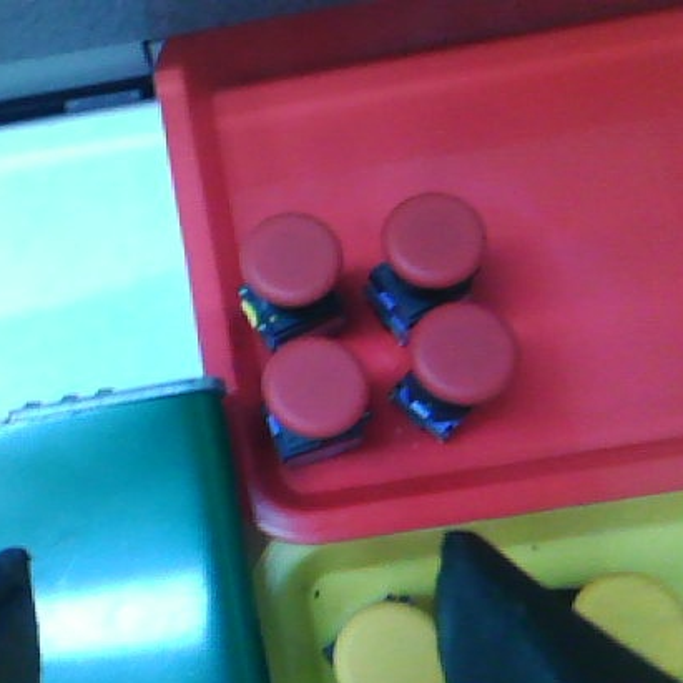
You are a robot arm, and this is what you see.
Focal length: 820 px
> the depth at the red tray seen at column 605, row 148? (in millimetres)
387 mm.
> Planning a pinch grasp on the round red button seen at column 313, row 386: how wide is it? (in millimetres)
37 mm.
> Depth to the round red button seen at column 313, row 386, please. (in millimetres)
290 mm.
